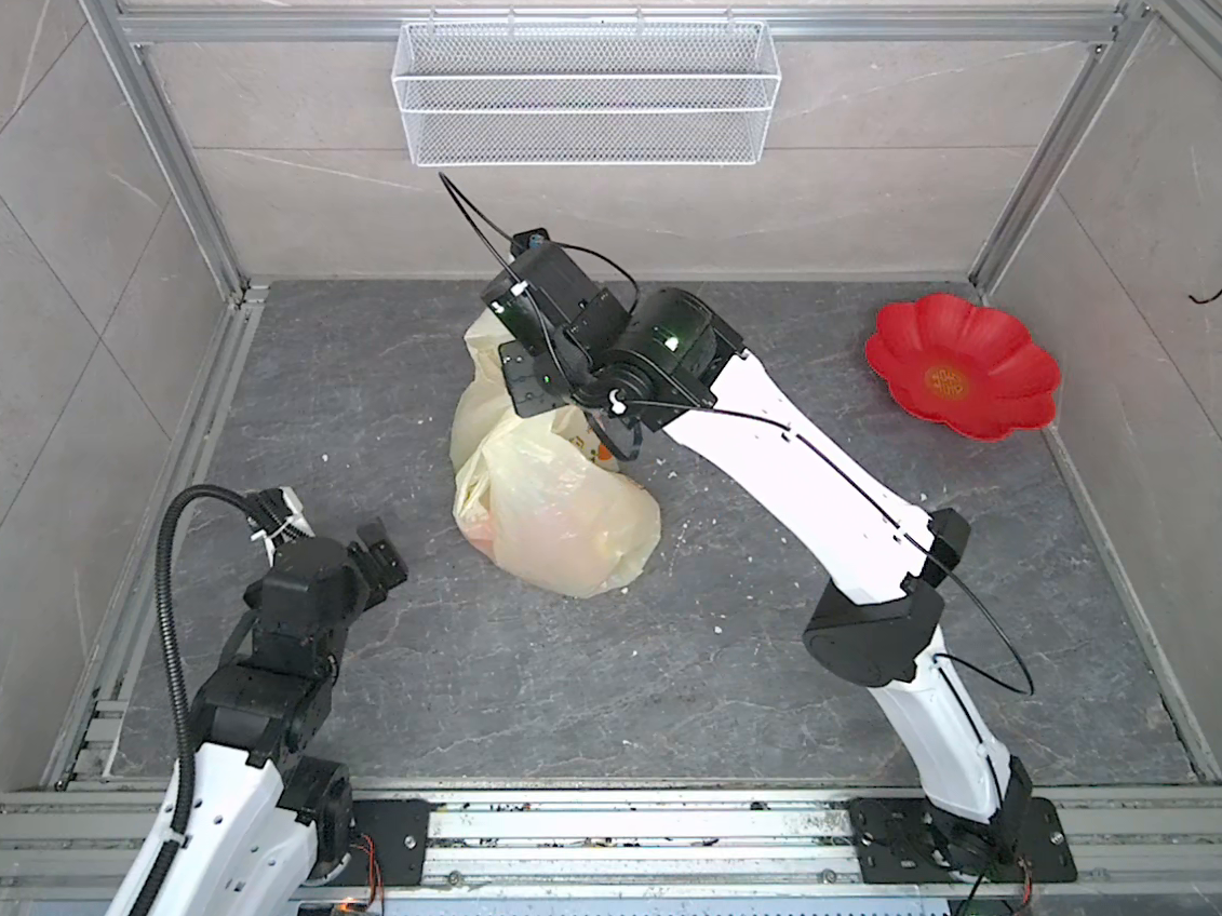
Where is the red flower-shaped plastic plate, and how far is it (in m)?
(970, 368), 1.123 m
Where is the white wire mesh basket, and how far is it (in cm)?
(707, 102), 89.8 cm
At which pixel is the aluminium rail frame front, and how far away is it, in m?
(1180, 871), 0.743 m
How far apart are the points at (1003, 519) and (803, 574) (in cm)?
27.0
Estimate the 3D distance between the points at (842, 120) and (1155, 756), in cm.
79.9
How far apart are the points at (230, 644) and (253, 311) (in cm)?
71.4
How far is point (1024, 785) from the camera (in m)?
0.660
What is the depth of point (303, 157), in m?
1.093
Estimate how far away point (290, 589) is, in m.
0.592
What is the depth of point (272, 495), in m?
0.710
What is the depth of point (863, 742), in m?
0.813
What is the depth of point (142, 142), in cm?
101.9
